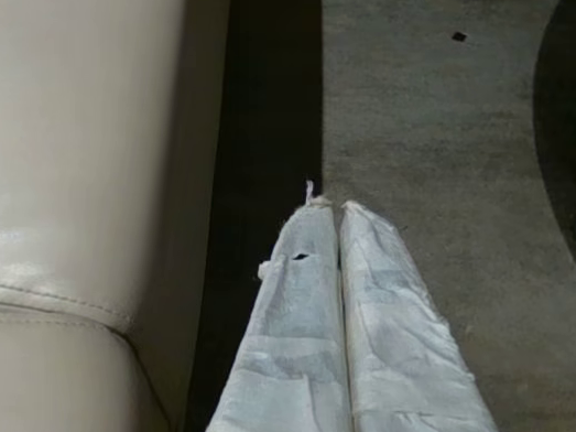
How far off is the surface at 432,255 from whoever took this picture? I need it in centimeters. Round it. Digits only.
80
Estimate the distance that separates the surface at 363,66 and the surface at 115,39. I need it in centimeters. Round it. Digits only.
61
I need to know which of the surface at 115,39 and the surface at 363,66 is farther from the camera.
surface at 363,66
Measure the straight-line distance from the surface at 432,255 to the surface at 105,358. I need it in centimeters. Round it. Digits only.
56
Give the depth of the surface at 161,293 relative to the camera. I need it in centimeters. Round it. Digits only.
35
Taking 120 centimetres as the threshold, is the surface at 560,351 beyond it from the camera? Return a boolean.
false
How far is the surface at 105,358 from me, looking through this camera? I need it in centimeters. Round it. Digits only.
30
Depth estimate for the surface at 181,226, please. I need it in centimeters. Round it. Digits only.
40
